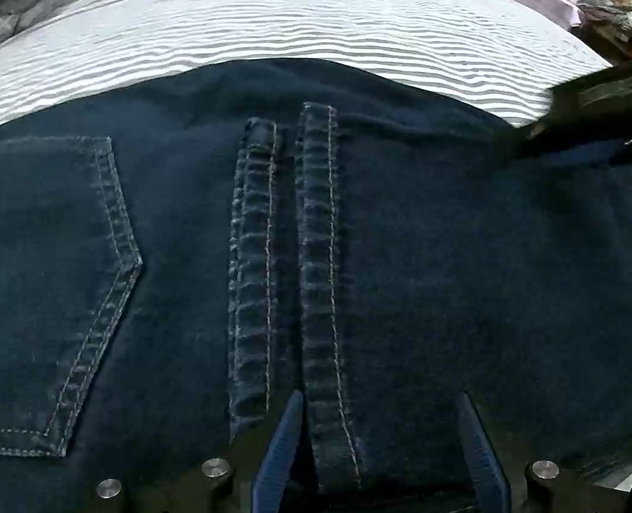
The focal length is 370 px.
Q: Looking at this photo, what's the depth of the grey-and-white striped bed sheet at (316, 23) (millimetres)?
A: approximately 394 millimetres
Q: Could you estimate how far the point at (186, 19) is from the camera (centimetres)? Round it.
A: approximately 41 centimetres
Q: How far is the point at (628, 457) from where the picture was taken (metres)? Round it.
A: approximately 0.11 metres
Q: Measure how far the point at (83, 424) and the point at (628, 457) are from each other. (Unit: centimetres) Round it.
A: approximately 23 centimetres
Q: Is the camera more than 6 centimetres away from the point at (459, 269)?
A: yes
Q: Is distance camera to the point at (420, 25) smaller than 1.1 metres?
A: yes
